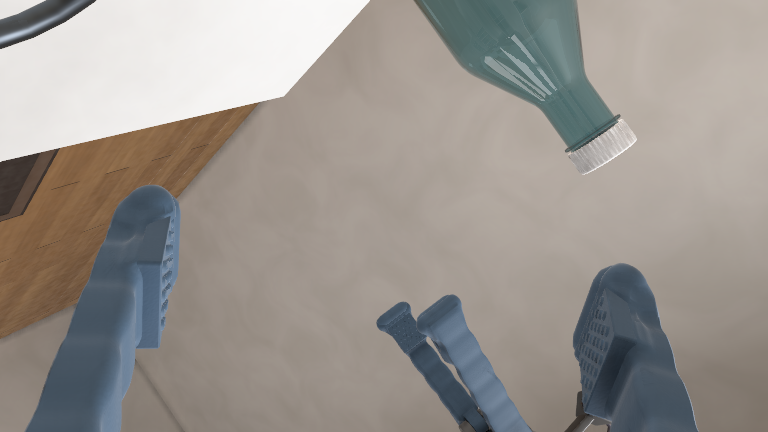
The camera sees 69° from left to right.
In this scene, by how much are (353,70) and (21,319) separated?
3.091 m

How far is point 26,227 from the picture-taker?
2634 millimetres

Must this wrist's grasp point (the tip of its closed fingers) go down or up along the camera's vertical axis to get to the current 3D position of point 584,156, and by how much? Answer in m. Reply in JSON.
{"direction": "up", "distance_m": 0.054}

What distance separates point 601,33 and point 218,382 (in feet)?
11.369

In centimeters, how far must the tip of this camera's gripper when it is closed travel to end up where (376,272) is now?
288.6

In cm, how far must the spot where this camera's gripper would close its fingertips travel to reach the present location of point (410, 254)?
272.7

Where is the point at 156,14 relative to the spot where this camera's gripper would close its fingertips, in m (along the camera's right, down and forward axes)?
(-0.174, -0.171, 0.254)

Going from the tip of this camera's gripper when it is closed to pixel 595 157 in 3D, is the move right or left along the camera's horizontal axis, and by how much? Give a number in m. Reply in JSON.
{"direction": "right", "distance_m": 0.130}

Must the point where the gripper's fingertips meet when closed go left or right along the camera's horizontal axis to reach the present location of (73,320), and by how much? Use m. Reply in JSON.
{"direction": "left", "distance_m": 0.062}

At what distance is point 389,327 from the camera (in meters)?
0.508

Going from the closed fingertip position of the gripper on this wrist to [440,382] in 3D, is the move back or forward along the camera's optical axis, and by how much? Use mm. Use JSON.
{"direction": "forward", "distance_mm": 320}

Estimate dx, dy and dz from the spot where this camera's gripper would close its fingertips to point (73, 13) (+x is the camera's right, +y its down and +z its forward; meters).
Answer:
(-0.148, -0.113, 0.091)

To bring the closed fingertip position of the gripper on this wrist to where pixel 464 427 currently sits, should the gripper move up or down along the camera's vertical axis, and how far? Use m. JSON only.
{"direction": "down", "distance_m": 0.162}

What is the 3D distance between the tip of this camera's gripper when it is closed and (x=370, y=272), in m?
2.909

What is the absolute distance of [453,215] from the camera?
2691 mm

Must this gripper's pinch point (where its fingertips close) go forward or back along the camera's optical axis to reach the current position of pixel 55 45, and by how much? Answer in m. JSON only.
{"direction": "forward", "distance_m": 0.214}

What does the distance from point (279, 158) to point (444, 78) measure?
43.61 inches

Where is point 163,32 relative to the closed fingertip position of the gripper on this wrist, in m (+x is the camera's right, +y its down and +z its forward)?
(-0.180, -0.166, 0.281)

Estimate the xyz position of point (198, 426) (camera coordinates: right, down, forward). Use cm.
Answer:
(-148.4, 168.4, 450.3)

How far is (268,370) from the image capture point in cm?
380.7
